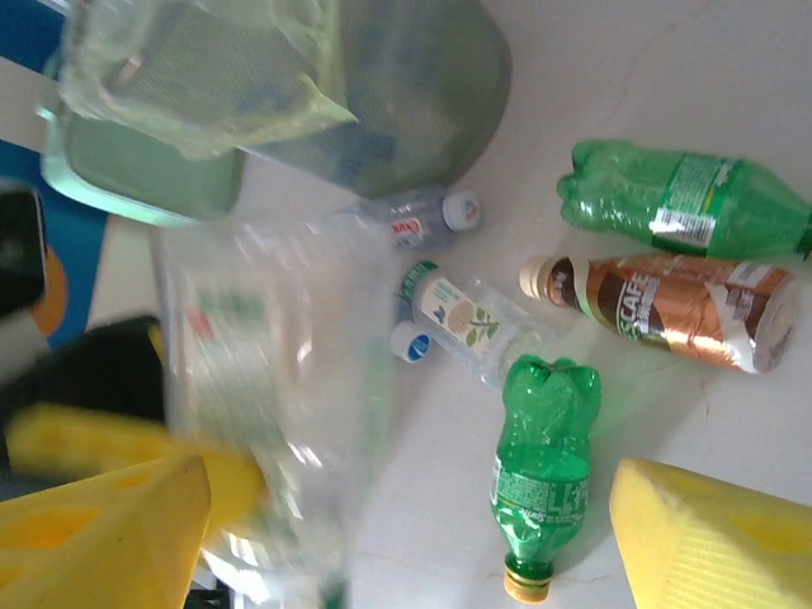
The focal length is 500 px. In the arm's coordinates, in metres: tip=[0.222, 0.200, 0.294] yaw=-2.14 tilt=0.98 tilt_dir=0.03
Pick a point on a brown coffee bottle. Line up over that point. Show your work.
Brown coffee bottle: pixel (665, 311)
Spot straight below the gripper: (705, 462)
Offset right in the image ≈ 0.003 m
Offset up in the image ≈ 0.081 m
Image right, in the arm's axes = (cos(yaw), sin(yaw)) = (cos(-2.14), sin(-2.14)) = (-0.539, -0.842)
Image up, in the arm's axes = (-sin(yaw), cos(yaw)) = (0.842, -0.539)
Move = offset right × image right + offset up × image up = 0.003 × (-0.539, -0.842) + 0.081 × (0.842, -0.539) = (0.067, -0.046) m
New position = tip + move = (0.222, 0.200) + (0.067, -0.046) = (0.289, 0.154) m
Distance to move = √(0.067² + (-0.046)²) = 0.081 m
Lined up before moving (within 0.02 m)? 0.081 ≥ 0.02, so no
